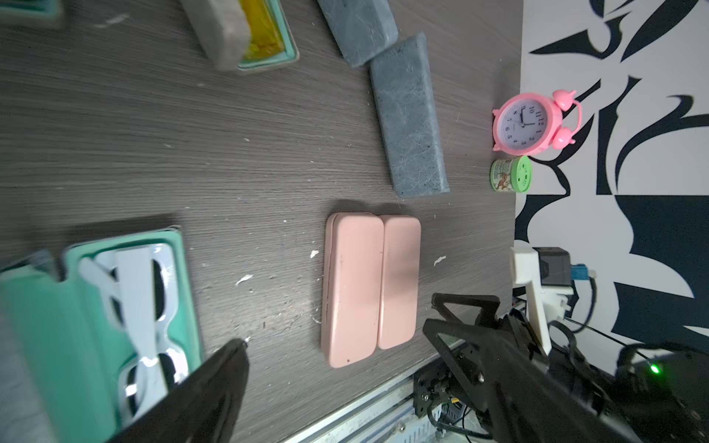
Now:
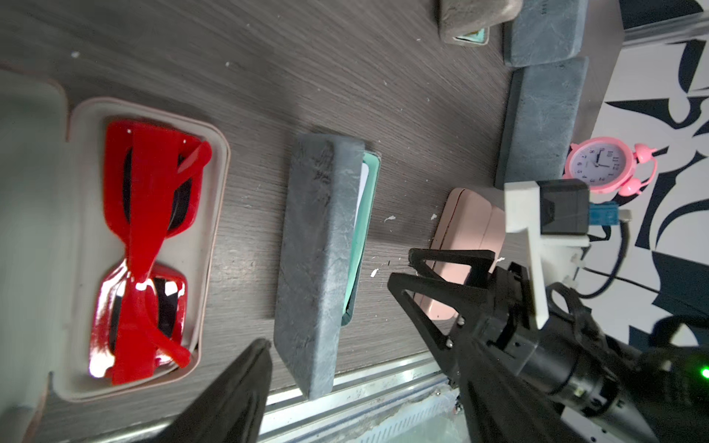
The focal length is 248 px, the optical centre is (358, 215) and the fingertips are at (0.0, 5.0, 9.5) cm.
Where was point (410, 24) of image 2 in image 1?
[177, 73]
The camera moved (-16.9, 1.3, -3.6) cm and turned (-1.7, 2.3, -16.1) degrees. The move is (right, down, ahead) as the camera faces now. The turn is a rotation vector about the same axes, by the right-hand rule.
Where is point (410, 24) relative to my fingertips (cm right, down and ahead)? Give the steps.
In image 1: (177, 73)
Lens distortion: small
Without the rotation = (177, 73) rotated by (1.7, -2.3, 16.1) degrees = (208, 10)
Shift in x = 208 − 410 = -202 px
Pixels from centre = 208 − 358 = -150 px
Depth = (focal length × move right − pixels from centre × move ahead) / shift = (248 × (-16.9) − (-150) × (-3.6)) / (-202) = (-4191.2 − 540) / (-202) = -4731.2 / (-202) = 23.4 cm
Right of the camera ≈ 4.9 cm
Down from the camera ≈ -16.9 cm
Offset = (right, down, depth) − fingertips = (4.9, -16.9, 23.4) − (0.0, 5.0, 9.5) = (4.9, -21.9, 13.9) cm
Would the fingertips close on that exact spot? no
